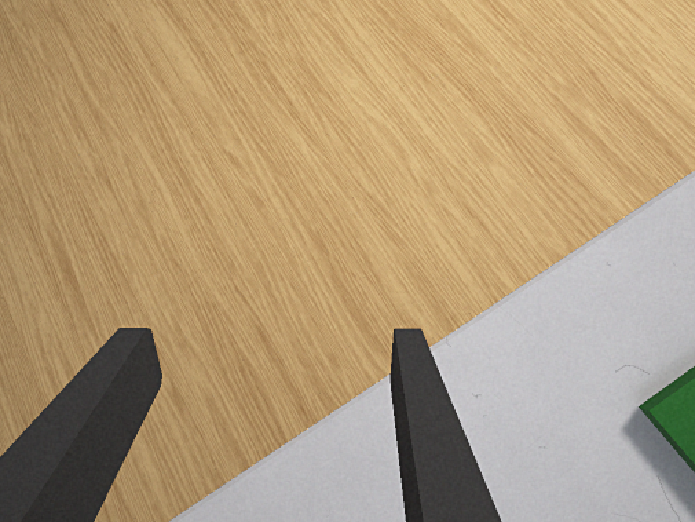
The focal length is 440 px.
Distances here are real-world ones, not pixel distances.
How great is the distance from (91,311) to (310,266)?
1.814 feet

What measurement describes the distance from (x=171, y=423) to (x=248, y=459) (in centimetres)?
19.4

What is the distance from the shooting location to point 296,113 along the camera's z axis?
104.3cm

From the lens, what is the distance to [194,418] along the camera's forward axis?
979 mm

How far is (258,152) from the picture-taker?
1048 mm

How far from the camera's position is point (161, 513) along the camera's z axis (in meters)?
0.963

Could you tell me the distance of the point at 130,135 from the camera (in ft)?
3.722

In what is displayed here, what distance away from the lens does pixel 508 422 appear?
18.6 centimetres

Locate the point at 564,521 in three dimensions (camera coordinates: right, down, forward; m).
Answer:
(0.084, 0.100, 0.176)

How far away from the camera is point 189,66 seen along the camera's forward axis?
113.0cm

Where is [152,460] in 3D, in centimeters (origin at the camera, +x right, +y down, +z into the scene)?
(-42.3, 42.7, 98.5)

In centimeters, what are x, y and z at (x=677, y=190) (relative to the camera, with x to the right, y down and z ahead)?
(14.1, -3.0, 18.5)

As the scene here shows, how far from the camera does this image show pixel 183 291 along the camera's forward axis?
1.032 metres

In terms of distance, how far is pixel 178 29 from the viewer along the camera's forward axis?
115.7cm
